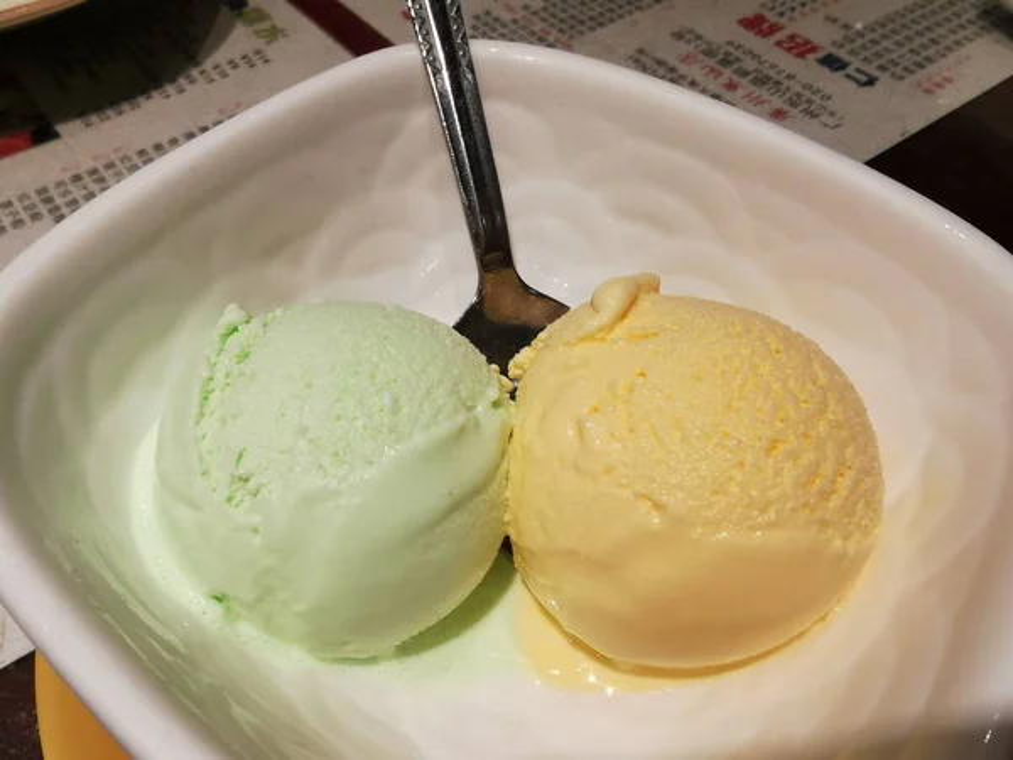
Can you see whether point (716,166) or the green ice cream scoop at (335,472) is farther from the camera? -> point (716,166)
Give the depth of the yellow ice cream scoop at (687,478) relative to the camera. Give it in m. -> 0.185
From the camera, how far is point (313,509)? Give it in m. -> 0.184
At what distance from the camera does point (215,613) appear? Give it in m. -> 0.194
